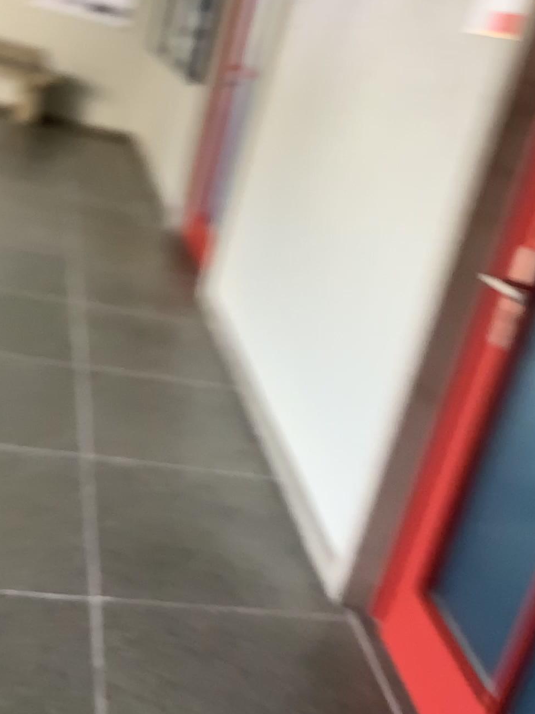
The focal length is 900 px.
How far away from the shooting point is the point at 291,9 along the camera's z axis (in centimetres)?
411

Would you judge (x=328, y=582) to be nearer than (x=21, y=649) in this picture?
No

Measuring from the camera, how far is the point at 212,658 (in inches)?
83.9

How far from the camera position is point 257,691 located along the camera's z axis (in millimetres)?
2073

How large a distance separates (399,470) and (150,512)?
741mm

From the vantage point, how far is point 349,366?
2.71 metres

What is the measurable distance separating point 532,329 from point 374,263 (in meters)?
0.71

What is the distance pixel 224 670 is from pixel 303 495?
84 centimetres

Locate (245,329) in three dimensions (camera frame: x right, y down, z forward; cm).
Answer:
(-9, -12, 386)

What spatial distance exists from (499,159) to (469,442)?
0.66 metres

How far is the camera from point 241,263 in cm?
417

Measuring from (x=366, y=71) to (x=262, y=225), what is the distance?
111 cm

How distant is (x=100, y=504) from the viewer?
2.58 meters

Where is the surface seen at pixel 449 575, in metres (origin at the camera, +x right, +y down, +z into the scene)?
(0.53, 0.63, 2.68)

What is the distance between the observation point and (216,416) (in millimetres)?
3314

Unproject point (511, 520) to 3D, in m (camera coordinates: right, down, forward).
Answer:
(0.63, 0.42, 2.38)

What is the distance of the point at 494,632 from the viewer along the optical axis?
101 inches

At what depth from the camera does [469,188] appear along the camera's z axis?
210 cm

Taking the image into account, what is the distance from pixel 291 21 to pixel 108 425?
84.5 inches
